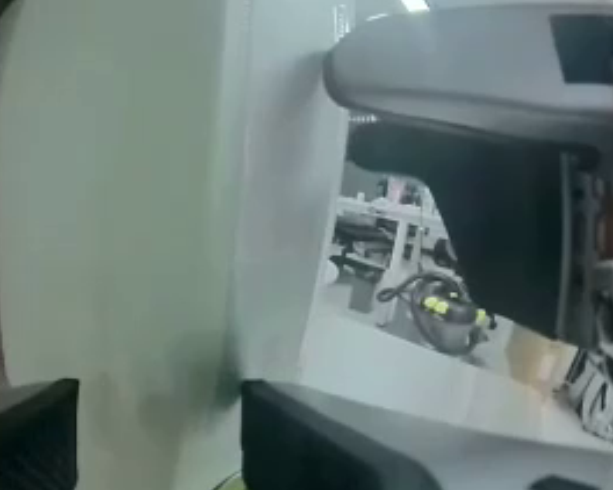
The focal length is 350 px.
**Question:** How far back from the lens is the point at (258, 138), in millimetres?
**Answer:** Approximately 90 millimetres.

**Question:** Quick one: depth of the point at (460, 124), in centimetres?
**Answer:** Roughly 8.8 centimetres from the viewpoint.

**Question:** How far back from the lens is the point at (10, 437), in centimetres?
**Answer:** Maybe 4.6 centimetres.

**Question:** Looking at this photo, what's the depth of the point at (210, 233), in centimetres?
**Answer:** Close to 8.8 centimetres.

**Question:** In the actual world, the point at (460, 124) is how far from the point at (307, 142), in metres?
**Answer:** Roughly 0.042 metres in a straight line.

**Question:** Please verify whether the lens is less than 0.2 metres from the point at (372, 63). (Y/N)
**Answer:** Y

